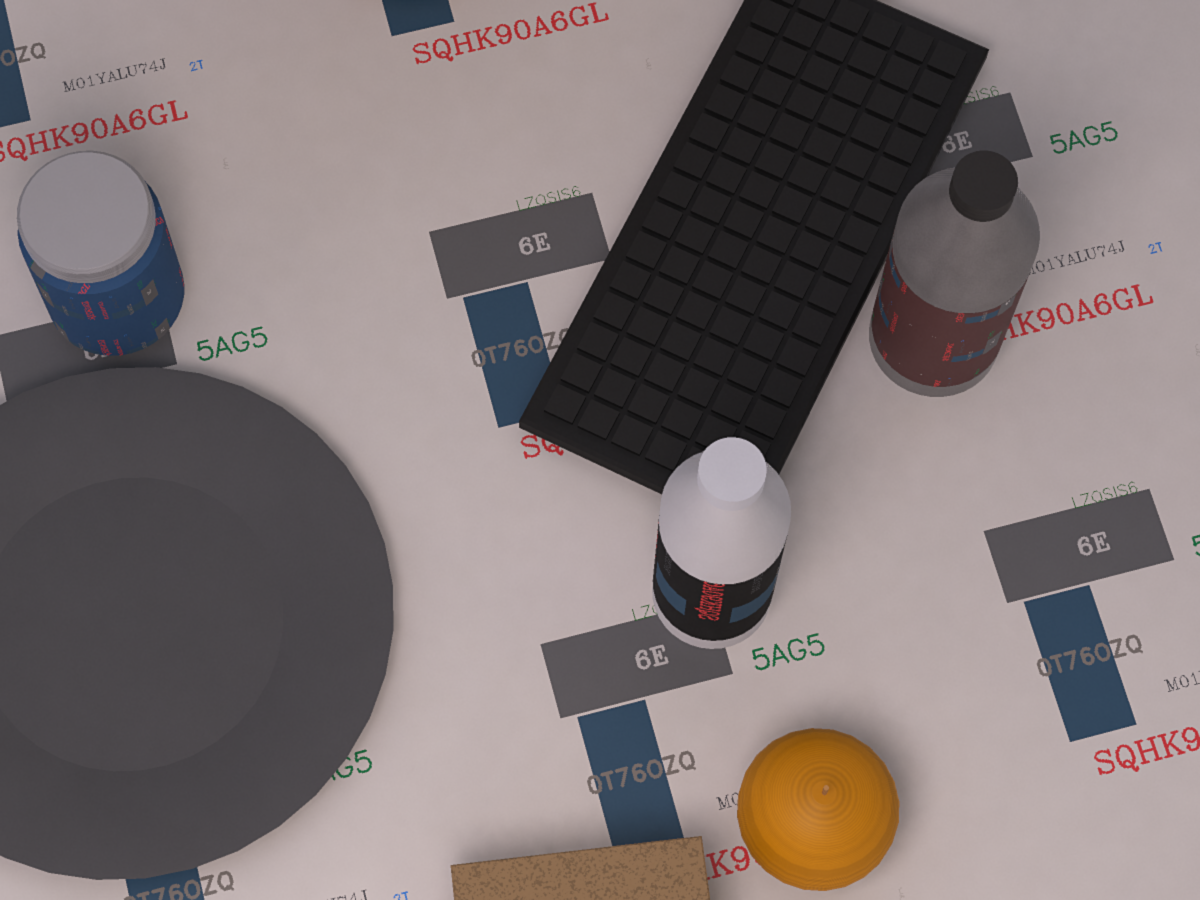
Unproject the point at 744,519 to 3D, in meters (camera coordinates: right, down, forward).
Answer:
(0.065, 0.031, 1.269)

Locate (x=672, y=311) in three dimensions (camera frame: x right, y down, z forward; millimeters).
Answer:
(37, -71, 1458)

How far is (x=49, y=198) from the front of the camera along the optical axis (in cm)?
137.4

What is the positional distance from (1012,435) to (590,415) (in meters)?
0.217

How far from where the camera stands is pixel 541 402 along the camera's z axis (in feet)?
4.732

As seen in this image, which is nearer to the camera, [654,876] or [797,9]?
[654,876]

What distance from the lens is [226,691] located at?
1.400m

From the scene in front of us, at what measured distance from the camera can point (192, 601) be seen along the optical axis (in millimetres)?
1415

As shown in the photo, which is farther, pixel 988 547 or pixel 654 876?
pixel 988 547

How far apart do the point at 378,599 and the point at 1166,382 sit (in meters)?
0.421

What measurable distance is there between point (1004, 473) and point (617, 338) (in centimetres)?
20.9

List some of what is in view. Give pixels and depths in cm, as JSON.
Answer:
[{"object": "keyboard", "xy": [755, 237], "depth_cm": 147.4}, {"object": "plate", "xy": [175, 621], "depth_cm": 141.2}]

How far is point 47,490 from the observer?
56.38 inches

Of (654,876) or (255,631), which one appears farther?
(255,631)

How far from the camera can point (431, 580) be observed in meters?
1.425

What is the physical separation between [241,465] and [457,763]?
18.8 cm

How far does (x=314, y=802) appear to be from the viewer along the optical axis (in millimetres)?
1386

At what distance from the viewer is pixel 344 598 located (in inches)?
55.46
